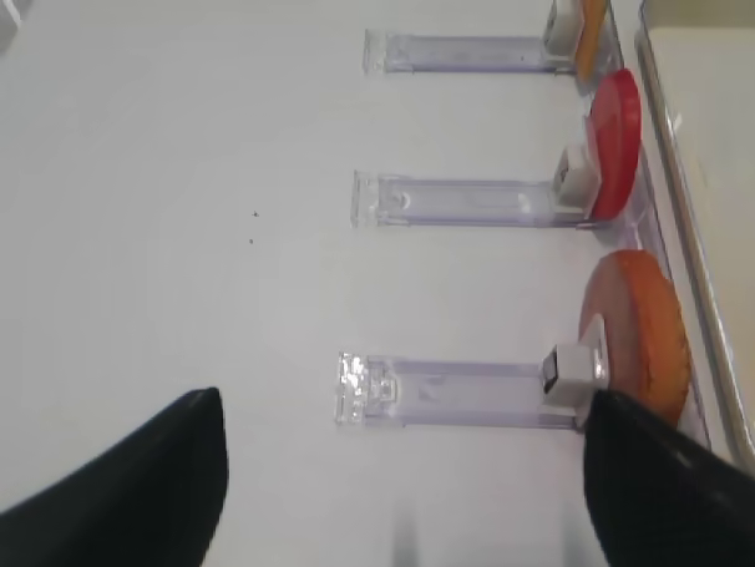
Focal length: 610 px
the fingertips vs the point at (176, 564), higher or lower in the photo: higher
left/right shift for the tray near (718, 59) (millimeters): right 236
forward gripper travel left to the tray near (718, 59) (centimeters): 37
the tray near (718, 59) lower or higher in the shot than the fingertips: higher
